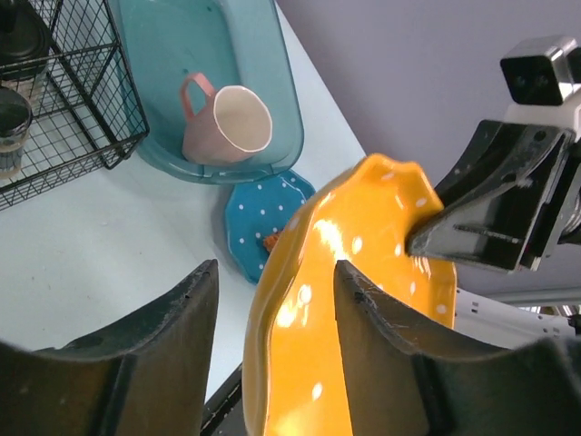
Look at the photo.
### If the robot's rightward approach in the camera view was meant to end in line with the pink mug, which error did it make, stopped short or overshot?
Overshot.

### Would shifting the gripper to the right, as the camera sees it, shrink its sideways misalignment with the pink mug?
No.

